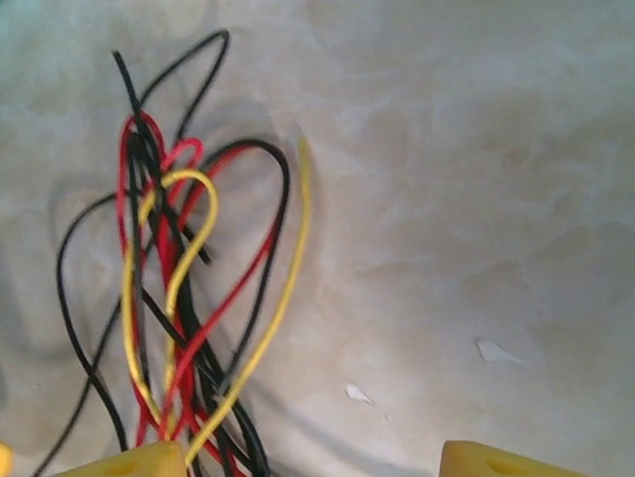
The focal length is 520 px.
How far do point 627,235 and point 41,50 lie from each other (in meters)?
0.315

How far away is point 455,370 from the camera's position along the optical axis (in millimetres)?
178

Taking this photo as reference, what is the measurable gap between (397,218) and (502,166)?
0.041 metres

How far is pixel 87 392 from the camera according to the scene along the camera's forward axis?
248 millimetres

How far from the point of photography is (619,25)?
0.175 m

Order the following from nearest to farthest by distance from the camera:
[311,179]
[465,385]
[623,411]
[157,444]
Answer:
[157,444] → [623,411] → [465,385] → [311,179]

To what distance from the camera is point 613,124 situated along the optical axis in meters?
0.170

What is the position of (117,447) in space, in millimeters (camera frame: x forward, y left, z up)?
(235, 94, -98)

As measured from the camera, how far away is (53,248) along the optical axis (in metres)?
0.275

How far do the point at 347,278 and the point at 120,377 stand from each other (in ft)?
0.404

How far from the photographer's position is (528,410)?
0.544 ft

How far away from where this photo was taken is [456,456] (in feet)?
0.272

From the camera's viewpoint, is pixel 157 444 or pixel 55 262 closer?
pixel 157 444

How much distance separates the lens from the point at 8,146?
305 mm

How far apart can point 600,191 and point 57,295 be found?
0.252 metres

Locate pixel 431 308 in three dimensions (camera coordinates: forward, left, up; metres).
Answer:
(0.185, -0.041, -0.025)

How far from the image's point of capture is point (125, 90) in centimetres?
27.0

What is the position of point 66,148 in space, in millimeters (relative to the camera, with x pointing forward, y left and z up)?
(282, 137, 49)

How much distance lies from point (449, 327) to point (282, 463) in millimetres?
85

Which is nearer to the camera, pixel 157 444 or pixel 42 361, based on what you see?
pixel 157 444

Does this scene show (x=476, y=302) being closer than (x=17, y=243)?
Yes

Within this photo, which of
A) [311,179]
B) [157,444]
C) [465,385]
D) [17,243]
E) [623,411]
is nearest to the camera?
[157,444]

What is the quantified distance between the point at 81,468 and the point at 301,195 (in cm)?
15.1
